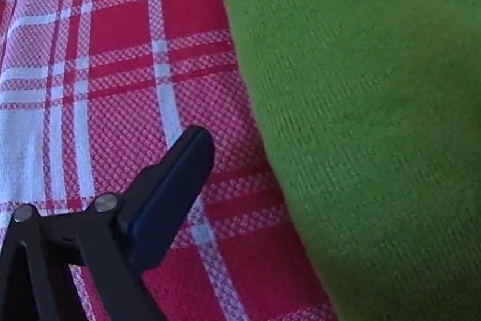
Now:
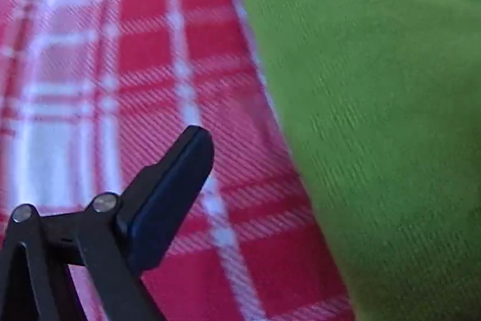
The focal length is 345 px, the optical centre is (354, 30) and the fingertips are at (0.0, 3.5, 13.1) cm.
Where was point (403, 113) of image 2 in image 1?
[386, 101]
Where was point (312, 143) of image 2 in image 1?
[290, 131]
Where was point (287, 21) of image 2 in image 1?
out of view
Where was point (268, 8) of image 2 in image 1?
out of view
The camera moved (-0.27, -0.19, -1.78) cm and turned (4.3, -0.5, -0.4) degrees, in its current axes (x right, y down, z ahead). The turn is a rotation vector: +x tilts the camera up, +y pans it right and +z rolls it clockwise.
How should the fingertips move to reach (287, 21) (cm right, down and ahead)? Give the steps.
In image 1: out of view, so can't triangulate
Depth ~ 15.1 cm
Right of the camera = (x - centre x) * depth / focal length = (287 - 354) * 15.1 / 345 = -2.9 cm
Down from the camera = (y - centre y) * depth / focal length = (21 - 30) * 15.1 / 345 = -0.4 cm
From the fingertips = (right, down, depth) - fingertips = (-2.9, -0.4, 15.1) - (0.0, 3.5, 13.1) = (-2.9, -3.9, 2.0) cm
Is that point where the fingertips would close? no
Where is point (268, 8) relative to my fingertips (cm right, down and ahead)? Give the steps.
In image 1: out of view, so can't triangulate
Depth ~ 16.0 cm
Right of the camera = (x - centre x) * depth / focal length = (268 - 354) * 16.0 / 345 = -4.0 cm
Down from the camera = (y - centre y) * depth / focal length = (8 - 30) * 16.0 / 345 = -1.0 cm
From the fingertips = (right, down, depth) - fingertips = (-4.0, -1.0, 16.0) - (0.0, 3.5, 13.1) = (-4.0, -4.5, 2.9) cm
Is that point where the fingertips would close? no
